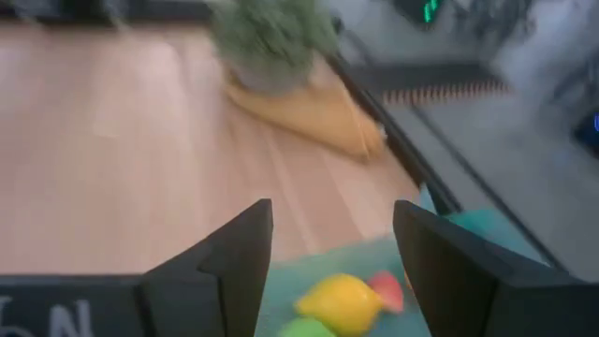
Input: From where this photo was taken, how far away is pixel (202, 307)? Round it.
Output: ~0.05 metres.
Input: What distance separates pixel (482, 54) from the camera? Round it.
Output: ~2.97 metres.
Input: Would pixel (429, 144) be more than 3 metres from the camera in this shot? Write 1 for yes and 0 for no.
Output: 0
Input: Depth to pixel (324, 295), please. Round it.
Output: ~0.22 metres.
